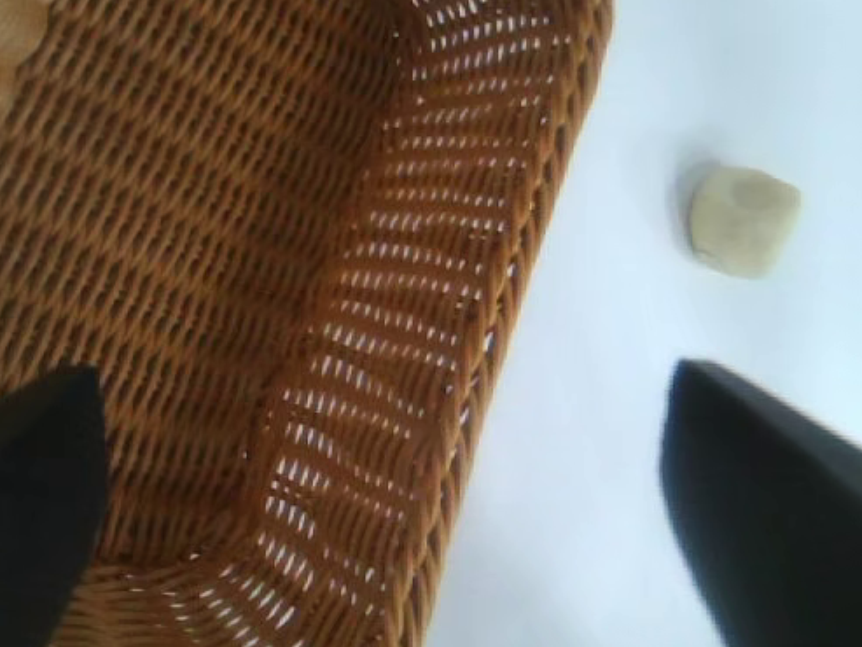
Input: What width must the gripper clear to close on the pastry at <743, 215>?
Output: I'd put it at 0.051 meters.
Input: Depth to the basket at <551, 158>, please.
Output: The depth is 0.292 meters.
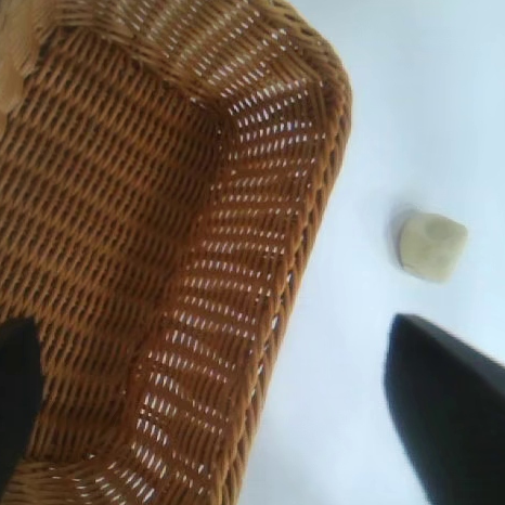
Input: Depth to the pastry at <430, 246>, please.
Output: The depth is 0.482 meters.
